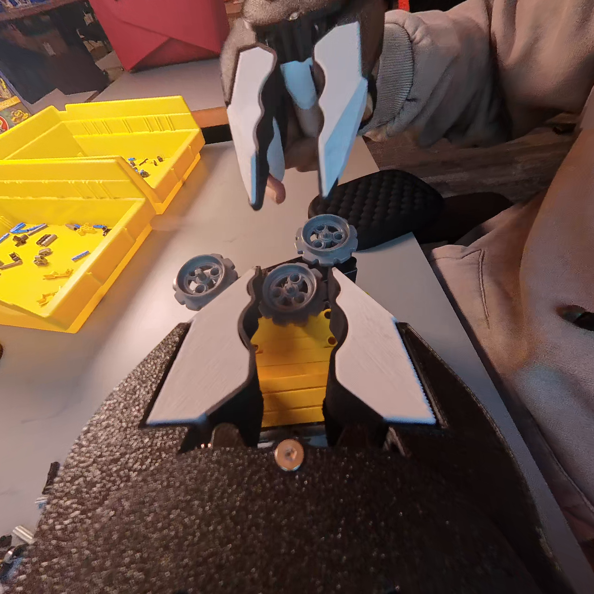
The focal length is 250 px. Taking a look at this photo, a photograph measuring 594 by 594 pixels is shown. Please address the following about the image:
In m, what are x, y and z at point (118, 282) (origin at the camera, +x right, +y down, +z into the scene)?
(-0.242, -0.020, 0.337)

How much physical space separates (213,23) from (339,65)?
868 mm

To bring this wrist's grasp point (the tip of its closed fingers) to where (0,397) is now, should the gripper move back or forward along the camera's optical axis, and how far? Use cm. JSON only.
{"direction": "forward", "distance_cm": 10.5}

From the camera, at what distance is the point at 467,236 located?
394 millimetres

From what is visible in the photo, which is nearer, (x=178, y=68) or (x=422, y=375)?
(x=422, y=375)

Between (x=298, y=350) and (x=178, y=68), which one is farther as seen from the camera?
(x=178, y=68)

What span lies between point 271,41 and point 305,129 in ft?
0.176

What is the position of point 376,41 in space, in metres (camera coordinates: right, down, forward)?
(0.041, -0.133, 0.130)

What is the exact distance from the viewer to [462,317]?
26.4 cm

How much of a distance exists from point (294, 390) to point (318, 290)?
2.20 inches

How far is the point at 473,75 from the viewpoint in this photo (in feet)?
0.862

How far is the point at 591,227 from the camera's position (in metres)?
0.171

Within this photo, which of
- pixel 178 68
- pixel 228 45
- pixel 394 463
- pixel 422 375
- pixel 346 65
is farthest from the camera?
pixel 178 68

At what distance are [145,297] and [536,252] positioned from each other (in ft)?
1.326

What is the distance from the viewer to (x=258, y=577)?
0.124ft

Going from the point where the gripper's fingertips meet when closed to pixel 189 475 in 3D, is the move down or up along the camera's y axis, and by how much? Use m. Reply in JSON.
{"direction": "down", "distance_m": 0.049}

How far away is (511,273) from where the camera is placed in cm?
24.9

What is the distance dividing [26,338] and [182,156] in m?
0.347

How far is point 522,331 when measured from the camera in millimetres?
210

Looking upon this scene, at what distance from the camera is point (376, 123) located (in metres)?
0.255

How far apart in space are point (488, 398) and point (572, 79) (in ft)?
0.959

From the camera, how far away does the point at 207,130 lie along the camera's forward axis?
54.7 centimetres

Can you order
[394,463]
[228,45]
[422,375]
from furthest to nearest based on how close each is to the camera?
[228,45] > [422,375] > [394,463]

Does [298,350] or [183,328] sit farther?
[298,350]

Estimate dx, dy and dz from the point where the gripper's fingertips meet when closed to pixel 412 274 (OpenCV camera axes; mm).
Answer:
(136, -12, 142)

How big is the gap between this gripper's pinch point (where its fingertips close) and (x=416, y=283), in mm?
192

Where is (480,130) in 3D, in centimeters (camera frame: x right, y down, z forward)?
(22.6, -20.6, 30.8)
